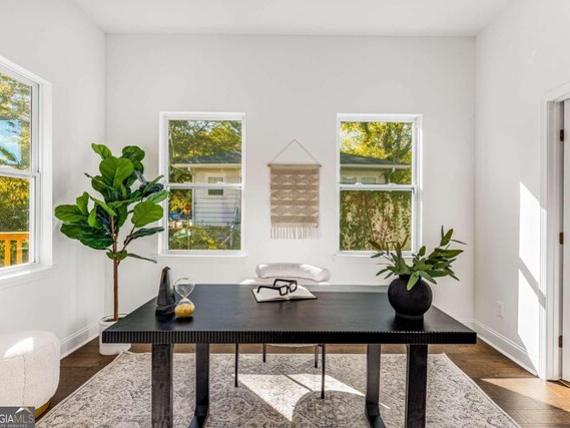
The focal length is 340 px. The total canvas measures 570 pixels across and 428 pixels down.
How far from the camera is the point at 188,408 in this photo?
2.12 metres

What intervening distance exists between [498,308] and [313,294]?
2164 millimetres

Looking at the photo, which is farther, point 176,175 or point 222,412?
point 176,175

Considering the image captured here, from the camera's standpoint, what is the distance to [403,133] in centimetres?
364

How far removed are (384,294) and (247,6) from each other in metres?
2.74

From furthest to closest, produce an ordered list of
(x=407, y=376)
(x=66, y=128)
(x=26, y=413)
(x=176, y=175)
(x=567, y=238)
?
1. (x=176, y=175)
2. (x=66, y=128)
3. (x=567, y=238)
4. (x=26, y=413)
5. (x=407, y=376)

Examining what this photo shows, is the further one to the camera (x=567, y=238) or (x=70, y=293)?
(x=70, y=293)

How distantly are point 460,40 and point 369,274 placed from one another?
2635 mm

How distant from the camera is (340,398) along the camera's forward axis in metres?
2.23

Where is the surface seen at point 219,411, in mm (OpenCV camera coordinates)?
(-399, 1212, 2086)

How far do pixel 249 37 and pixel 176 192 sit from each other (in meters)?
1.82

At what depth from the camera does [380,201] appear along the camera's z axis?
12.0 feet

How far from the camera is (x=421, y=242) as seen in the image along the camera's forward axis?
3.55 m

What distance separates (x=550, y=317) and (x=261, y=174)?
2.74 meters

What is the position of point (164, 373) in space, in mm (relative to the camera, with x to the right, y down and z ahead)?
(-496, 659, 1410)

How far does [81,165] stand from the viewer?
324cm

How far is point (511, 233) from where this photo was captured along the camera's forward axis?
293cm

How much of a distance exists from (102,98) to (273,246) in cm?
235

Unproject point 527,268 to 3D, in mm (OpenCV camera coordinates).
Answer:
(1976, 440, 2717)

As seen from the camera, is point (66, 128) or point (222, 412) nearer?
point (222, 412)

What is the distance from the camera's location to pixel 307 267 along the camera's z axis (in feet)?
9.54

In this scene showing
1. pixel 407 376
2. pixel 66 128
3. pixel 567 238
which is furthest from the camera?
pixel 66 128

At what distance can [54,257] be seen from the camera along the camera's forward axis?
2877 millimetres
